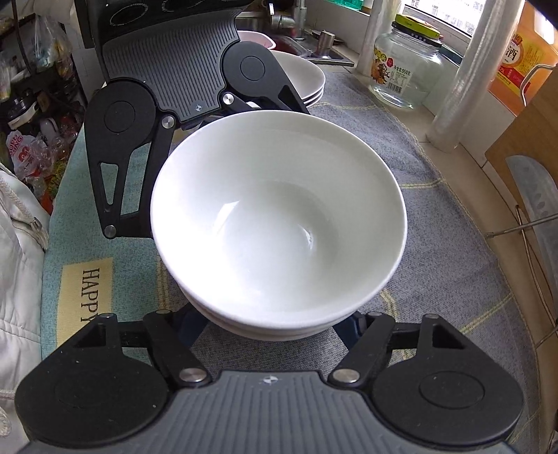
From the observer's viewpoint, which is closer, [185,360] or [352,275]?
[185,360]

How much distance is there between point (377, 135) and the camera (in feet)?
0.934

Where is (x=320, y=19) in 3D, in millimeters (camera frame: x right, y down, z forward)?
(151, -654, 554)

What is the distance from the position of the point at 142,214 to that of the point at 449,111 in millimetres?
374

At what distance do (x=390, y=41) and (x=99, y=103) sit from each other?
0.395m

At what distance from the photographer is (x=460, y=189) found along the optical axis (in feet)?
0.843

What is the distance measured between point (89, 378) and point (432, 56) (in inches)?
18.58

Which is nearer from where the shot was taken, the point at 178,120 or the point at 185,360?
the point at 185,360

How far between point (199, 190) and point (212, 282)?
4.3 centimetres

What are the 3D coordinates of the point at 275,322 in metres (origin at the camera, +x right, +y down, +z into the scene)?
(0.002, 0.025, 0.076)

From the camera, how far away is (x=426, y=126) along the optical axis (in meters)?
0.328

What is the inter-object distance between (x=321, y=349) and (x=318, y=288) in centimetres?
6.5

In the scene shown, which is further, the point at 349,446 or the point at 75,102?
the point at 75,102

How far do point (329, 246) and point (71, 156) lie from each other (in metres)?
0.316

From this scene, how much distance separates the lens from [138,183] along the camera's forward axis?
0.221m

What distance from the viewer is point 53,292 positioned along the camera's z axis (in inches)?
6.25

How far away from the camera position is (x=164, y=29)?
0.105 meters

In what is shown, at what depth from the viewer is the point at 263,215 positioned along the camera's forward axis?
0.461 ft

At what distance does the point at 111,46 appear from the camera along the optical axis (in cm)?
9.2

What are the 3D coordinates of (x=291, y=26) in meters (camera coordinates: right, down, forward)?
(0.053, -0.527, 0.482)

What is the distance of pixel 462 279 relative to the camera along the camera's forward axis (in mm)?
190

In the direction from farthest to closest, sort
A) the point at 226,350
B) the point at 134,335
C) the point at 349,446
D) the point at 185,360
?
the point at 226,350
the point at 134,335
the point at 185,360
the point at 349,446

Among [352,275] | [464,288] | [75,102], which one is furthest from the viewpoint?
[75,102]
